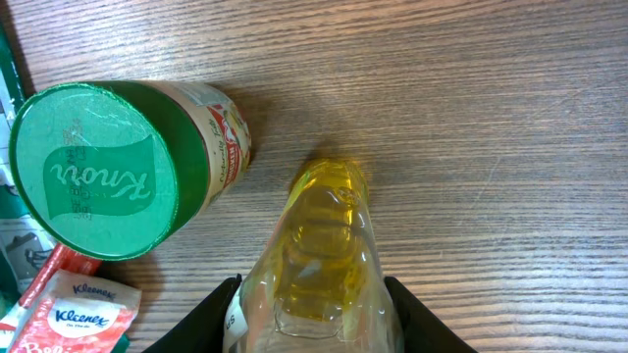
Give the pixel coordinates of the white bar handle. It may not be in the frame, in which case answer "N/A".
N/A
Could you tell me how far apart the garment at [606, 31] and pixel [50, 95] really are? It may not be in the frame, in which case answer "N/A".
N/A
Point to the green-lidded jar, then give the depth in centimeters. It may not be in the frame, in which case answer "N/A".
[98, 168], 11.1 centimeters
